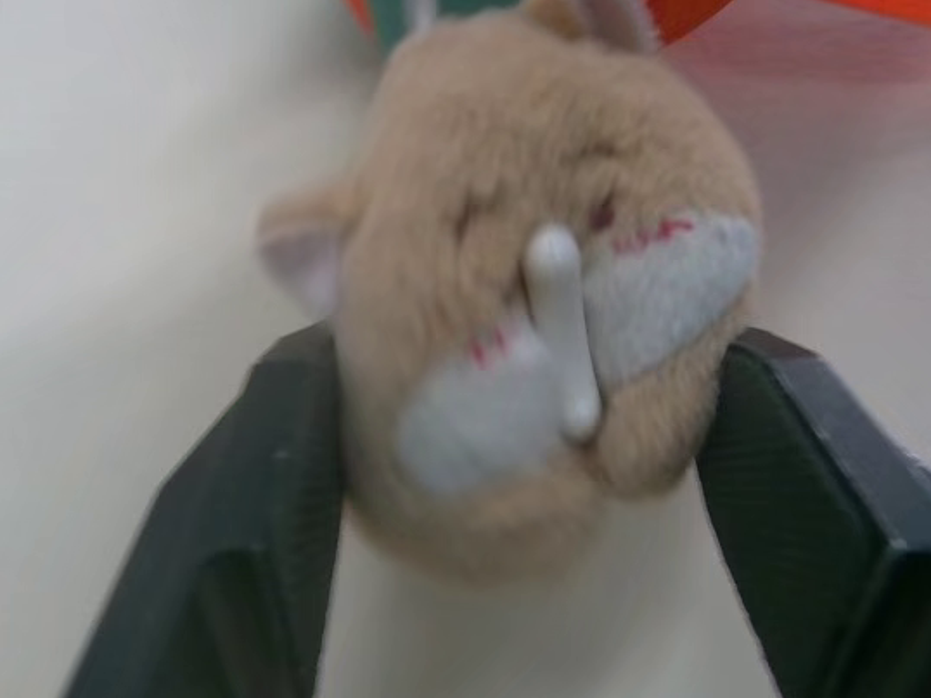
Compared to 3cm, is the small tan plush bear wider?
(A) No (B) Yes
(B)
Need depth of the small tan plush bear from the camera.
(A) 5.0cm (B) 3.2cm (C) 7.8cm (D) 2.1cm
(C)
